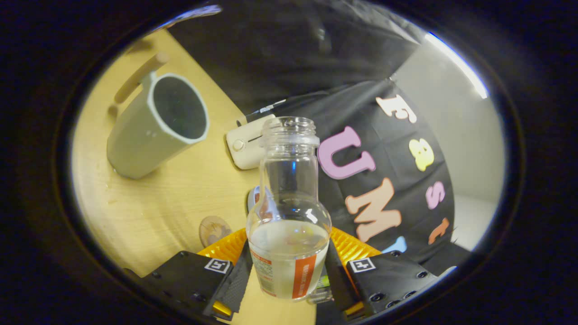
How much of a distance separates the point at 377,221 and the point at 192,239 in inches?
38.49

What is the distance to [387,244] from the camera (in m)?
0.734

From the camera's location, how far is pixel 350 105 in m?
1.058

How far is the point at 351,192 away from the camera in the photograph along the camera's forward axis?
87.9cm

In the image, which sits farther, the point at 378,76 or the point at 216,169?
the point at 378,76

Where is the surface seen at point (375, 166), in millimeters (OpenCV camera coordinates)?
(570, -15, 910)

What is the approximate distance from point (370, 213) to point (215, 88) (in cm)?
125.9

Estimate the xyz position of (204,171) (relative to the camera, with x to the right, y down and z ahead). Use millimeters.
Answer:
(-248, 10, 366)

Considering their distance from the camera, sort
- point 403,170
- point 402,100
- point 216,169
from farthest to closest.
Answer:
point 402,100 → point 403,170 → point 216,169

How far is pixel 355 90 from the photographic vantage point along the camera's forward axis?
3.608 ft

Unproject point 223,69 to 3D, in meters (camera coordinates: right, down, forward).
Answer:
(-0.377, -0.614, 0.557)

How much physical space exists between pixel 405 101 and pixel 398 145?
2.356 ft

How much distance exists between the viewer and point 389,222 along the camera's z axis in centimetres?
77.9

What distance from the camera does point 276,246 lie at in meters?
0.083

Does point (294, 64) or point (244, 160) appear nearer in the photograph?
point (244, 160)

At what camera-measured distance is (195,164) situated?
0.339 meters

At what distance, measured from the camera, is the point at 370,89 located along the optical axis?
42.68 inches

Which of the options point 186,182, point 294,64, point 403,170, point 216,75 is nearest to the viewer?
point 186,182

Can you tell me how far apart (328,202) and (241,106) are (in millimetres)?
946

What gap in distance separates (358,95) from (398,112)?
1.434 feet

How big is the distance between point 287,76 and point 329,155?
2.230 ft

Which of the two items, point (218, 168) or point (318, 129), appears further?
point (318, 129)

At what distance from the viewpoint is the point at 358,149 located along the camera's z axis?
96.8cm
